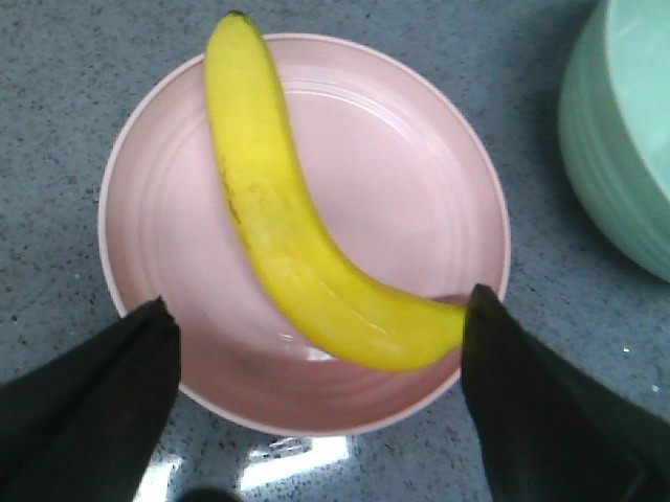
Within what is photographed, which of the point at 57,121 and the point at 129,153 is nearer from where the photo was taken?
the point at 129,153

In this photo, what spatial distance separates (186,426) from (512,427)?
18.0cm

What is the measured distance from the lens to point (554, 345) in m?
0.281

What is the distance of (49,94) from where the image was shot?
26.1cm

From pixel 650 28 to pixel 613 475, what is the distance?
0.315 metres

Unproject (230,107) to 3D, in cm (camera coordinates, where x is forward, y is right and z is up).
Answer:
(22.9, -4.7, 5.4)

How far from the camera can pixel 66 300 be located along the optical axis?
9.30 inches

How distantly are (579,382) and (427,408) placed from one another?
0.189m

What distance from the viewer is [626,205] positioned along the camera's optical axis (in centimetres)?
22.4

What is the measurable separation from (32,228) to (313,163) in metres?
0.138

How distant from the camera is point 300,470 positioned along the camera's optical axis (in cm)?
24.0

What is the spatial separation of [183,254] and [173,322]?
0.469 ft

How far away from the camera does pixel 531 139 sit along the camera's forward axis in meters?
0.312

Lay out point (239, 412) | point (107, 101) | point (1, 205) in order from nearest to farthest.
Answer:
point (239, 412)
point (1, 205)
point (107, 101)

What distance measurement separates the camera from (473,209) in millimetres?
277

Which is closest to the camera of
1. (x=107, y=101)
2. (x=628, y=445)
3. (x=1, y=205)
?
(x=628, y=445)

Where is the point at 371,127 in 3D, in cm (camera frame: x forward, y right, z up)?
(28.7, 2.0, 5.6)

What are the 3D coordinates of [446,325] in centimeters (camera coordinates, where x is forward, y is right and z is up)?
(23.2, 5.0, -4.4)

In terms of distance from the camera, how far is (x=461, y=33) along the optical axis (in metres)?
0.325

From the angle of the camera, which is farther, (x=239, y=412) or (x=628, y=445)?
(x=239, y=412)

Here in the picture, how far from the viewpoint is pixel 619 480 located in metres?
0.066

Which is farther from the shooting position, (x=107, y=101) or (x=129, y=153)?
(x=107, y=101)

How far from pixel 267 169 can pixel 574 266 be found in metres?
0.187
